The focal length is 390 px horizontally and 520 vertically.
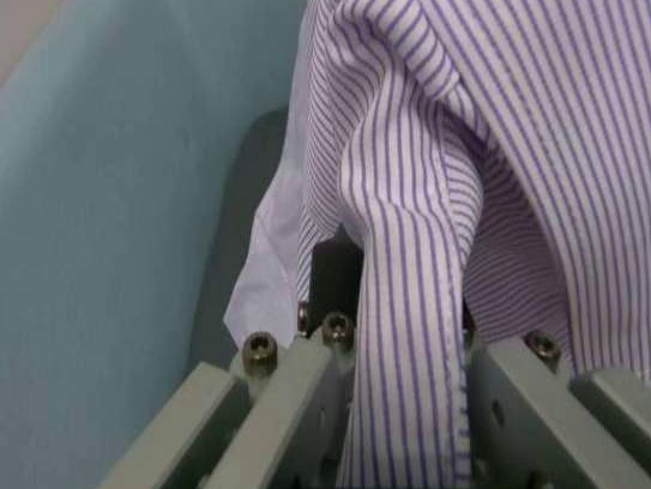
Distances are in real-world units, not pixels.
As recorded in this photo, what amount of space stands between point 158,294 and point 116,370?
0.396ft

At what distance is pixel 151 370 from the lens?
64.3 cm

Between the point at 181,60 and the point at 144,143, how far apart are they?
0.189 m

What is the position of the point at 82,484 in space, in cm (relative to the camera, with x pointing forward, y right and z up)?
(53.7, -33.4, -24.7)

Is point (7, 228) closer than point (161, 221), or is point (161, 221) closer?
point (7, 228)

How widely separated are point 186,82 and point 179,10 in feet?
0.367

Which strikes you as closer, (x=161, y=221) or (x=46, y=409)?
(x=46, y=409)

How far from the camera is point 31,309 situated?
50.9 centimetres

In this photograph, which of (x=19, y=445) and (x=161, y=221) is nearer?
(x=19, y=445)

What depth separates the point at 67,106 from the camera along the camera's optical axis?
578 millimetres

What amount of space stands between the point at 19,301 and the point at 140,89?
34.4 cm

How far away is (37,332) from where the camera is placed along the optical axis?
1.682 ft

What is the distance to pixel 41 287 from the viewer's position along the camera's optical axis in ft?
1.715

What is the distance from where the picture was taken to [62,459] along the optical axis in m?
0.523

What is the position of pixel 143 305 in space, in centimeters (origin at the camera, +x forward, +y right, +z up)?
(66.1, -30.8, -7.7)

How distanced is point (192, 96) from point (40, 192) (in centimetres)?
35.9

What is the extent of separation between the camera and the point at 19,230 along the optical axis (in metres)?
0.504

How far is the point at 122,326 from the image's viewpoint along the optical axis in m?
0.624

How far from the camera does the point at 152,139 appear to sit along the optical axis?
71.8 cm

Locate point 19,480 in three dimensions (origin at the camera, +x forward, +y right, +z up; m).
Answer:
(0.476, -0.371, -0.214)

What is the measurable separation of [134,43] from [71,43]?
4.60 inches
